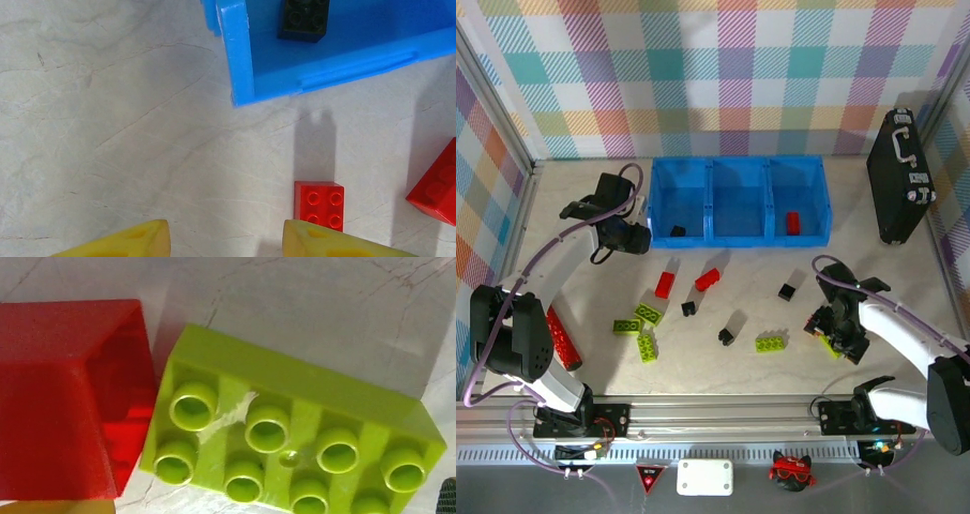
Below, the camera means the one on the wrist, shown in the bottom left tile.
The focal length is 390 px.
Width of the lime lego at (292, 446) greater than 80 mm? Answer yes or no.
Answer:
No.
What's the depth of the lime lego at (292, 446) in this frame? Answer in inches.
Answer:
3.5 in.
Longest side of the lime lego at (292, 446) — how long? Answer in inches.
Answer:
2.4 in.
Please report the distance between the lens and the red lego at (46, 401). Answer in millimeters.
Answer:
67 mm.
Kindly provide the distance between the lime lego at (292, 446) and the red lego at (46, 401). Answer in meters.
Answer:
0.050 m.
